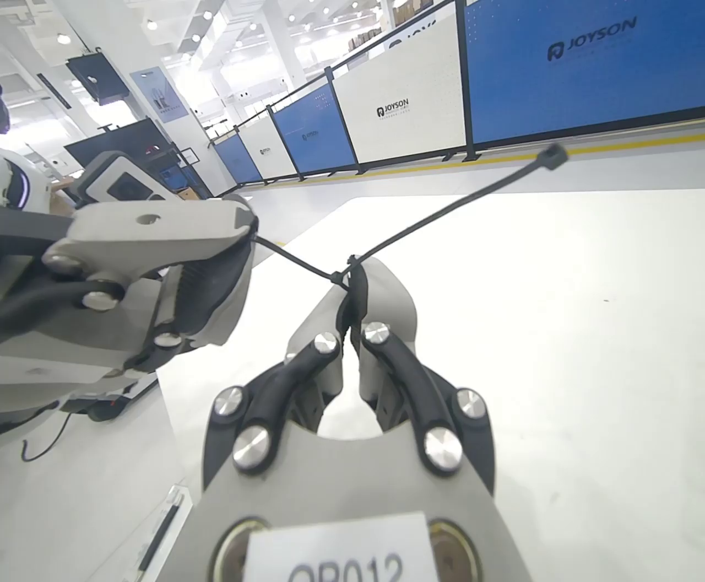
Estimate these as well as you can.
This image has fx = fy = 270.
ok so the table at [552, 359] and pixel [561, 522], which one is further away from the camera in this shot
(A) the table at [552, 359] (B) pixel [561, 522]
(A)
